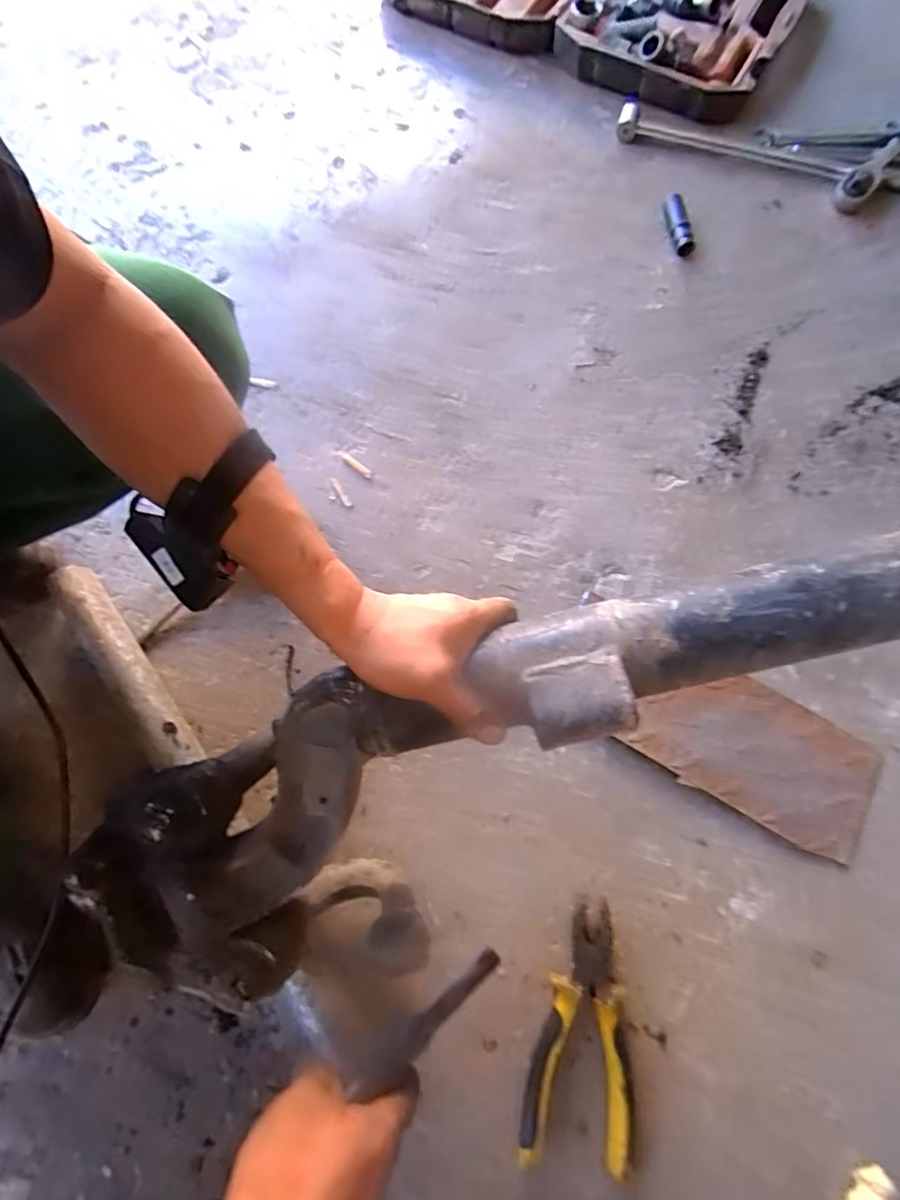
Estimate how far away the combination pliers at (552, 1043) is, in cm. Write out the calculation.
Opposite edges: (584, 899), (623, 1179)
True span across the view ≈ 22.4 cm
Span in pixels = √((623 - 584)² + (1179 - 899)²) = 283 px
Focal length ≈ 570 px
Depth = focal length · true span / span in pixels = 570 · 22.4 / 283 = 45.1 cm
